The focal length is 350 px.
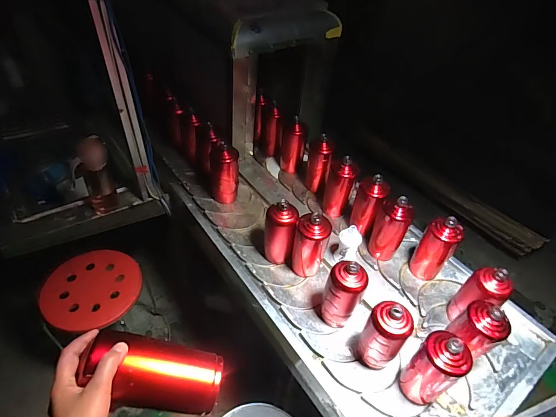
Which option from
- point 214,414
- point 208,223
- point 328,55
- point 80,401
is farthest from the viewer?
point 214,414

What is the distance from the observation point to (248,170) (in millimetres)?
1212

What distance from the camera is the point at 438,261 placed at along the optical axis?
913 mm

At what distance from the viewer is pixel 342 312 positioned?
31.07 inches

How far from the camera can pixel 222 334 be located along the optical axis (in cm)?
162.5

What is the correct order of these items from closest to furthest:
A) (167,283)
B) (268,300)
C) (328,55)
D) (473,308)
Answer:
(473,308) < (268,300) < (328,55) < (167,283)

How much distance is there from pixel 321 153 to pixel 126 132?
56.1 centimetres

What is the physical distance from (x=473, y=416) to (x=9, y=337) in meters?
1.725

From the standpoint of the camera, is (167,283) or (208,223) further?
(167,283)

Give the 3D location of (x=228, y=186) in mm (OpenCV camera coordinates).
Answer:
(-150, -66, 1059)

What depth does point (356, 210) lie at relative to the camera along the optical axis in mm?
1023

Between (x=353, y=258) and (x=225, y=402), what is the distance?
91.4 centimetres

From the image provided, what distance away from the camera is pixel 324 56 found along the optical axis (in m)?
1.207

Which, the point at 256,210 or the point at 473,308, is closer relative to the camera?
the point at 473,308

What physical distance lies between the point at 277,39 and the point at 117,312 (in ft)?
3.222

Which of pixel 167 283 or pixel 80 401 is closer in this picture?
pixel 80 401

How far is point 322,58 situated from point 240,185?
0.520 m

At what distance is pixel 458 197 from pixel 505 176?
1.055 feet

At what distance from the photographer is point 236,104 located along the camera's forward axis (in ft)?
3.538

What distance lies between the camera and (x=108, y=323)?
1093 millimetres

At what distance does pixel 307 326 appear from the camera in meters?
0.822

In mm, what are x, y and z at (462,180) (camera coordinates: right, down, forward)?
(1090, -165, 2074)

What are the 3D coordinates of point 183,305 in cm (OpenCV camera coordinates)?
(-43.5, 44.3, 161.0)
